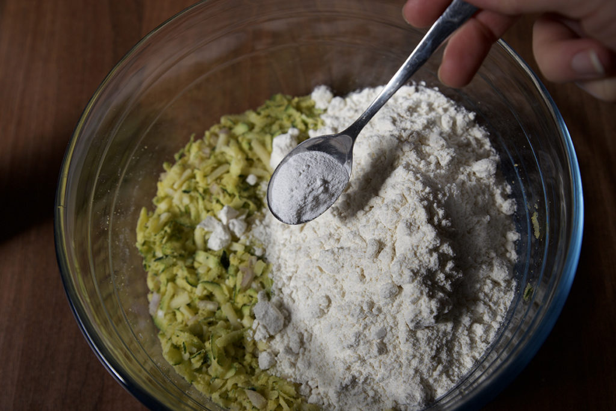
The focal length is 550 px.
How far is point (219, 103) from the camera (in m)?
0.292
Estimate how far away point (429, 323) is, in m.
0.212
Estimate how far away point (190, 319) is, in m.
0.244
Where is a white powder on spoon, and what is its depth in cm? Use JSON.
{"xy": [307, 186], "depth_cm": 22.7}
